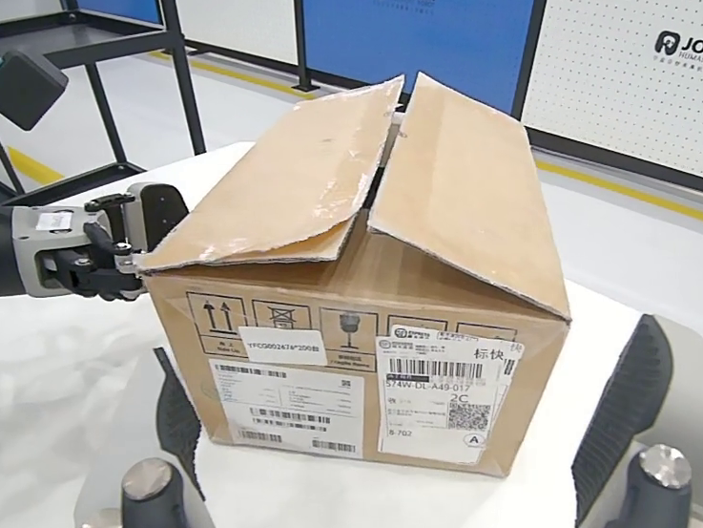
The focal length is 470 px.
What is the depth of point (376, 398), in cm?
30.8
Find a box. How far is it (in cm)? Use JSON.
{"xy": [340, 303], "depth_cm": 25.6}
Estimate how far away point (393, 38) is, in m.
2.492
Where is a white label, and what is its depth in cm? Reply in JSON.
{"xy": [280, 408], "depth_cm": 32.3}
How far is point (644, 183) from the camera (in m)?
2.215
